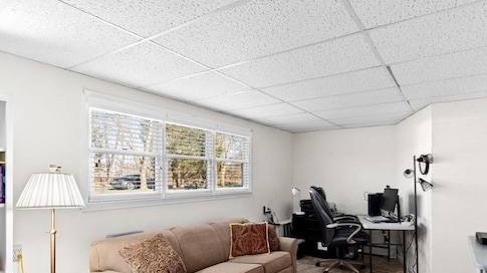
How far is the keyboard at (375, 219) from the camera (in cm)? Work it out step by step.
Edges: (363, 219), (390, 218)
True size ≈ 41.6 cm
Size in pixels = sqrt((390 - 363)^2 + (219 - 218)^2) = 27 px
Focal length ≈ 290 px
Depth = focal length * true size / size in pixels = 290 * 41.6 / 27 = 446.8 cm
